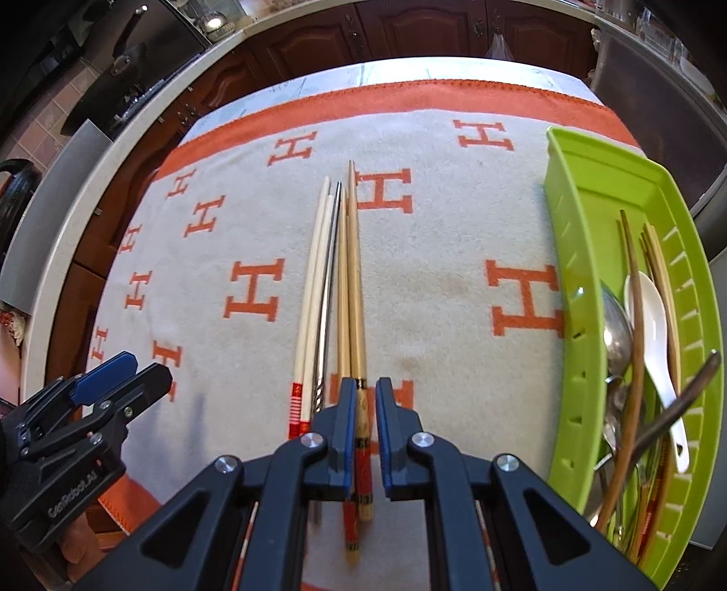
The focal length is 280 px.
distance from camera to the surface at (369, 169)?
Around 19.3 cm

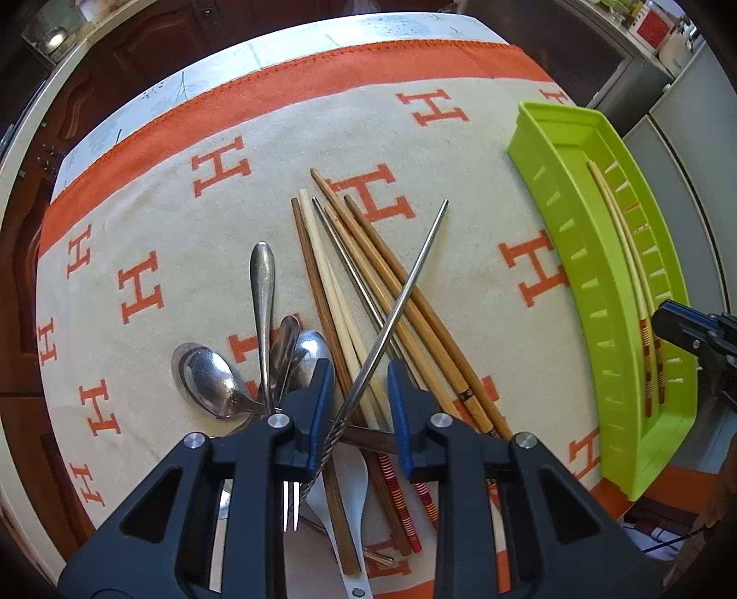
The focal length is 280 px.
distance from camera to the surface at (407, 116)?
Around 18.8 cm

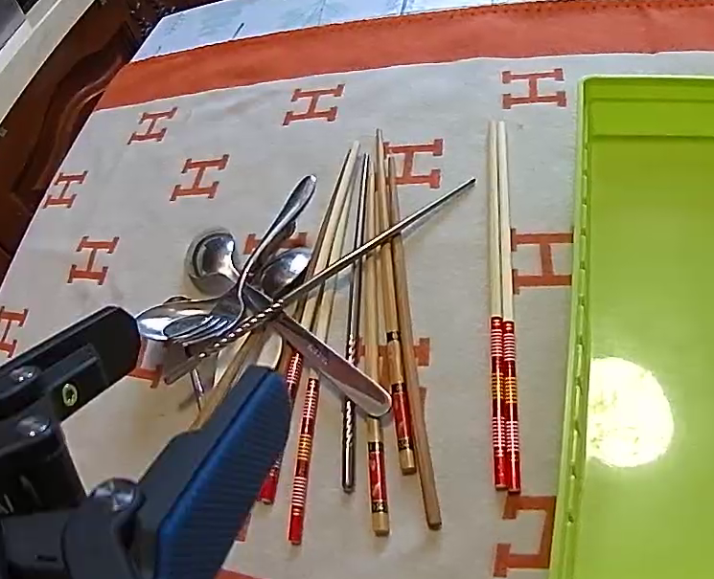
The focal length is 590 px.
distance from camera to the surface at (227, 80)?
Around 51.9 cm

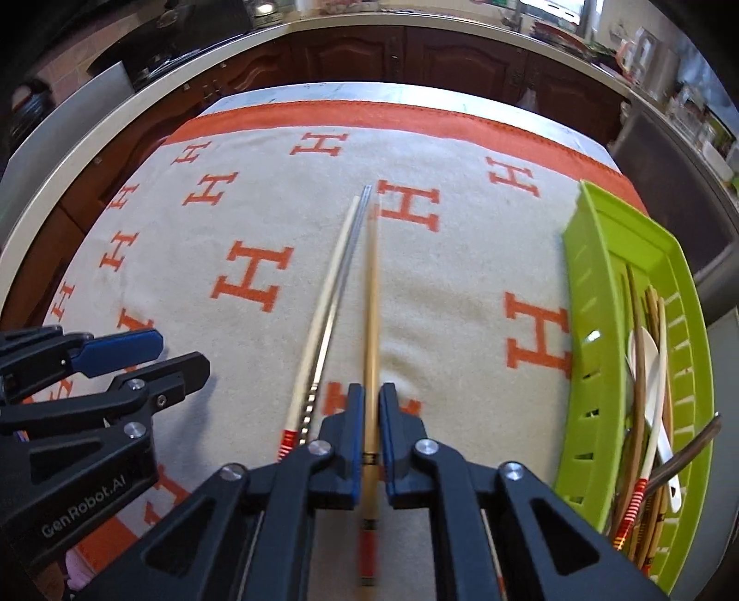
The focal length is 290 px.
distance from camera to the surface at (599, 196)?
Around 13.7 cm

